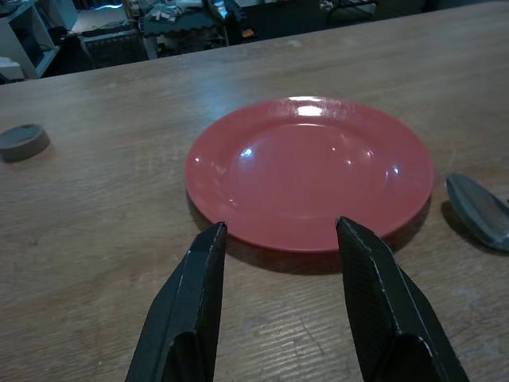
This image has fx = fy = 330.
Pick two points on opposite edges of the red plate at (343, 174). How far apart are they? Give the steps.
Actual size ≈ 20.0 cm
Edges: (185, 174), (433, 174)
Size in the image = 433 - 185 = 248 px
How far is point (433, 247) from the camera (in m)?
0.223
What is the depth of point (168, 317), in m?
0.068
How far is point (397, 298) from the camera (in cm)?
7.2
